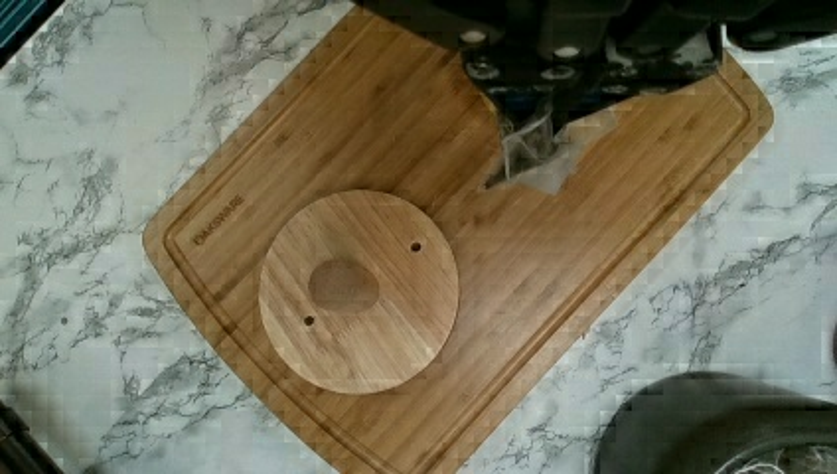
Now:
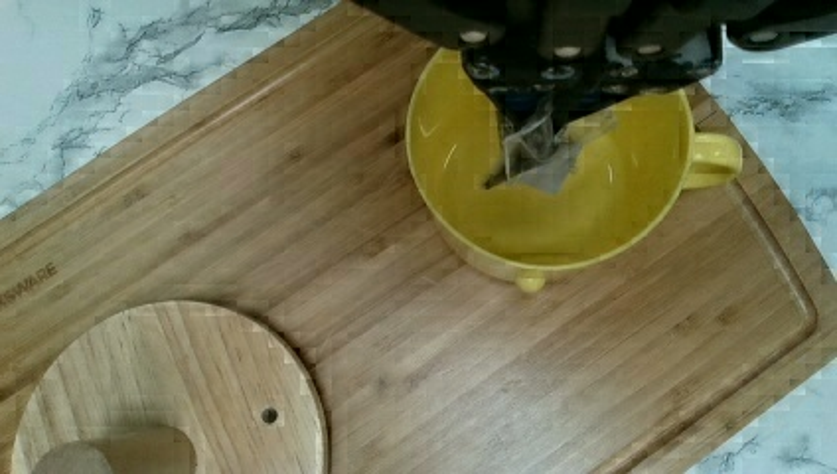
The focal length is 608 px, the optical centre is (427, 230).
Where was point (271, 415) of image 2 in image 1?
[417, 246]
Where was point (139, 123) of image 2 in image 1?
[263, 93]
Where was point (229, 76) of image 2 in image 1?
[319, 45]
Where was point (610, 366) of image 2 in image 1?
[622, 173]
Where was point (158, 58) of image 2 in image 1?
[261, 43]
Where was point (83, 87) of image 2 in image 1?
[214, 76]
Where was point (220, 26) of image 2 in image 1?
[298, 11]
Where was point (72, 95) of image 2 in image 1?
[207, 84]
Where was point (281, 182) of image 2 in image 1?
[376, 107]
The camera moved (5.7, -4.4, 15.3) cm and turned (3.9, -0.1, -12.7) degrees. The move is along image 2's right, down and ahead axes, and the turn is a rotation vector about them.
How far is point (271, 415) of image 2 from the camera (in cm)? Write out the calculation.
Match in image 1: (417, 246)
Lens distortion: small
Without the rotation = (417, 246) rotated by (-3.9, 0.1, 12.7) degrees = (410, 285)
Parallax in x = 410 - 271 = 139 px
Pixels from centre = 410 - 427 = -17 px
Depth = (focal length * move right - pixels from centre * move ahead) / parallax = (608 * 5.7 - (-17) * 15.3) / 139 = (3465.6 - (-260.1)) / 139 = 3725.7 / 139 = 26.8 cm
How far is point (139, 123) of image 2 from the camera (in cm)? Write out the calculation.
Match in image 1: (263, 93)
Lens distortion: small
Without the rotation = (263, 93) rotated by (-3.9, 0.1, 12.7) degrees = (296, 104)
Parallax in x = 296 - 139 = 157 px
Pixels from centre = 296 - 427 = -131 px
Depth = (focal length * move right - pixels from centre * move ahead) / parallax = (608 * 5.7 - (-131) * 15.3) / 157 = (3465.6 - (-2004.3)) / 157 = 5469.9 / 157 = 34.8 cm
